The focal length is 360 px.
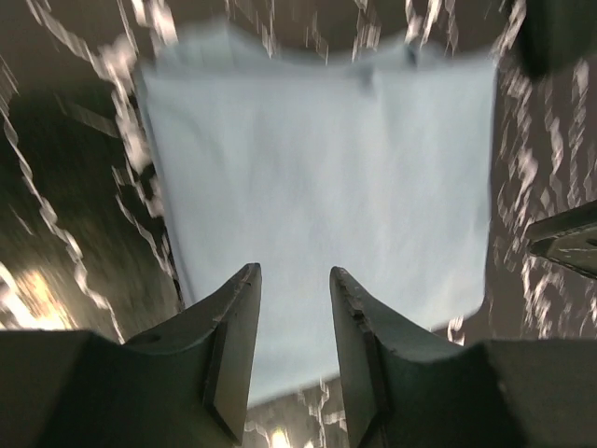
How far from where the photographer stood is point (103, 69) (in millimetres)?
202

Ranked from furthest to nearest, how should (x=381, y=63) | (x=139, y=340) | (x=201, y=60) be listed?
(x=381, y=63)
(x=201, y=60)
(x=139, y=340)

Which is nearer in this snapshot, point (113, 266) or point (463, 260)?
point (113, 266)

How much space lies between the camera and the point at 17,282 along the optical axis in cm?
19.7

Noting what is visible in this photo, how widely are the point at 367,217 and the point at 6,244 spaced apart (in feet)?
0.704

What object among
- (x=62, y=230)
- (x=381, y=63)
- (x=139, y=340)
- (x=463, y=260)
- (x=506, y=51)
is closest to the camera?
(x=139, y=340)

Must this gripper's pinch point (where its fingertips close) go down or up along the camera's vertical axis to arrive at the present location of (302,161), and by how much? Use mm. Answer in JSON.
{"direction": "up", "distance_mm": 60}

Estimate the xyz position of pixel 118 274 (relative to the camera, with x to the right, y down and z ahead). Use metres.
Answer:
(-0.110, 0.029, 0.219)

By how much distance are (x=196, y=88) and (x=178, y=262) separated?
0.100 metres

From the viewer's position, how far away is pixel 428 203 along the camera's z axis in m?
0.284

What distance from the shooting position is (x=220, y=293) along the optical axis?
10.8 cm

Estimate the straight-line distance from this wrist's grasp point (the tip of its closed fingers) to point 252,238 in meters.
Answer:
0.074

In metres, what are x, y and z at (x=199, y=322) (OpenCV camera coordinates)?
(-0.024, 0.023, 0.086)

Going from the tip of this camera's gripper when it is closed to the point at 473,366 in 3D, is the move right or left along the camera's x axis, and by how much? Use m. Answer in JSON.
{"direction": "right", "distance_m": 0.020}

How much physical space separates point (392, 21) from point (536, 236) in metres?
0.214

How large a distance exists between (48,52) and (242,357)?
19.4 centimetres

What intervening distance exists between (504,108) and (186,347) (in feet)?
1.254

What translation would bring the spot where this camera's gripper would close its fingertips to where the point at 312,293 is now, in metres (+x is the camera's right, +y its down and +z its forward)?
(0.010, 0.024, 0.092)

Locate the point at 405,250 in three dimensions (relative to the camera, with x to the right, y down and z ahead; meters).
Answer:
(0.080, 0.018, 0.277)

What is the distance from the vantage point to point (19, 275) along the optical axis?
0.647ft

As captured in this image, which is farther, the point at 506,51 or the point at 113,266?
the point at 506,51

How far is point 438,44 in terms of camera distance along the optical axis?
0.995 ft

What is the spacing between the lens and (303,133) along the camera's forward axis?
0.742ft

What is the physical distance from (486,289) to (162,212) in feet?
1.051

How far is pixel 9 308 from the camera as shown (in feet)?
0.647

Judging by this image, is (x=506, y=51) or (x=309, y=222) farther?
(x=506, y=51)

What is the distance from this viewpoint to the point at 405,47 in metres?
0.288
